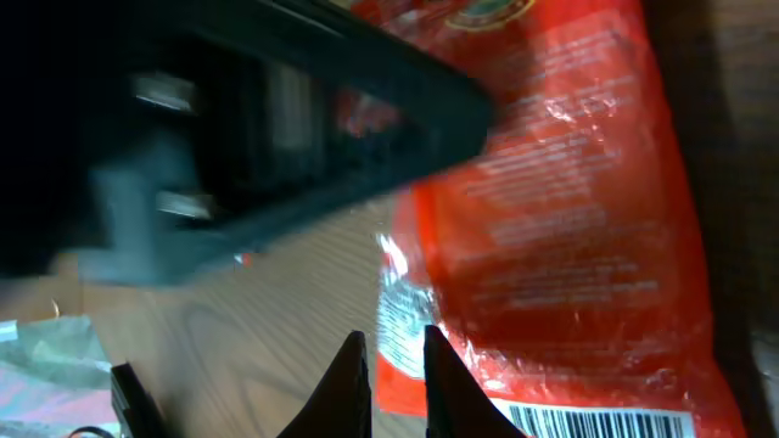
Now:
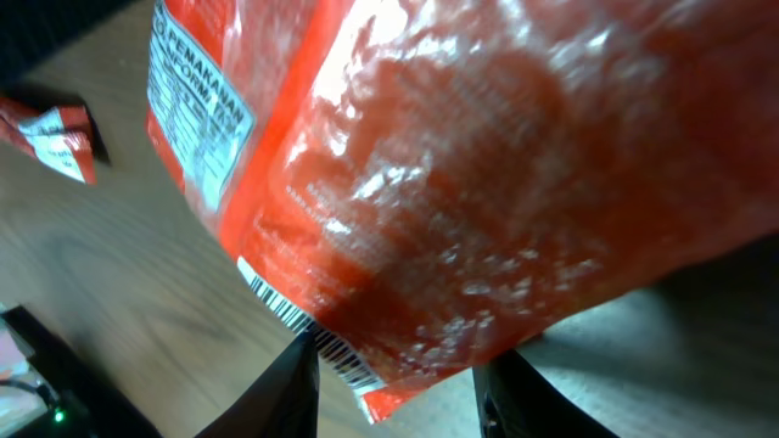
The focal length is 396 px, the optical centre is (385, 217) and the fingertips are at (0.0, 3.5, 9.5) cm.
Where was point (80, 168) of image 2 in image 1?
[242, 253]
